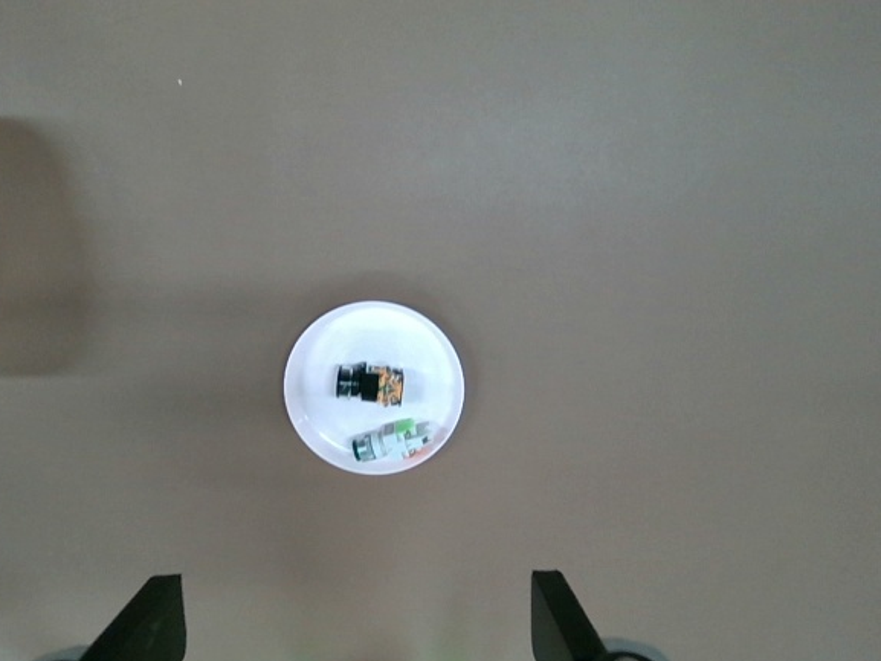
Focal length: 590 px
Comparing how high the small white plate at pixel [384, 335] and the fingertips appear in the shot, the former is higher.
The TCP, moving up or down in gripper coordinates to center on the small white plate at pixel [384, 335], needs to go 0.043m up.
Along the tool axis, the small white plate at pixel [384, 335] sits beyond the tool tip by 0.445m.
